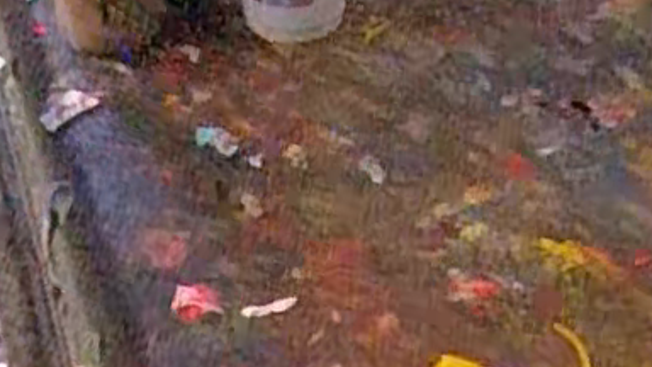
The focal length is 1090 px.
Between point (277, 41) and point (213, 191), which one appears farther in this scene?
point (277, 41)

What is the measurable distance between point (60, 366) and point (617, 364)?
14.05 inches

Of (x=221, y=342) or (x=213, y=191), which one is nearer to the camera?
(x=221, y=342)

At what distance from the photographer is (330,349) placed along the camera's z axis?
71.5 centimetres

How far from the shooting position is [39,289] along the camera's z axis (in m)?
0.761

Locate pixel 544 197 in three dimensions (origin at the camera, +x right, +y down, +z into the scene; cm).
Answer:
(16.9, 1.1, 85.3)

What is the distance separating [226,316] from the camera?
72.8 cm

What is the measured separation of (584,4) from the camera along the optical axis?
1093 mm

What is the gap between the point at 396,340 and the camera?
0.715 m

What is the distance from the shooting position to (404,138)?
0.940 meters

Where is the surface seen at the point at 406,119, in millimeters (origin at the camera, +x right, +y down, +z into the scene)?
(71, -56, 955)

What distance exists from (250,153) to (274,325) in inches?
6.97

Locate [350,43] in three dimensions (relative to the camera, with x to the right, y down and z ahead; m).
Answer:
(0.022, -0.127, 0.979)

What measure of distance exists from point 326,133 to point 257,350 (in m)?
0.226

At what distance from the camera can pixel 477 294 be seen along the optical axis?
754 mm

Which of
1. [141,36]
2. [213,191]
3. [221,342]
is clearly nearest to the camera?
[221,342]

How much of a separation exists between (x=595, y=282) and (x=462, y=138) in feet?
0.642

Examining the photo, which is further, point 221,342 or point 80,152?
point 80,152

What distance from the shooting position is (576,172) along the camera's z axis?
88.4cm

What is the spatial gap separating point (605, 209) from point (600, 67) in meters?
0.200

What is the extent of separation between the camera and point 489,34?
3.377 feet

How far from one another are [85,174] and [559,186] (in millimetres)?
377

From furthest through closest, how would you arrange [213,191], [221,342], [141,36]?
[141,36] > [213,191] > [221,342]
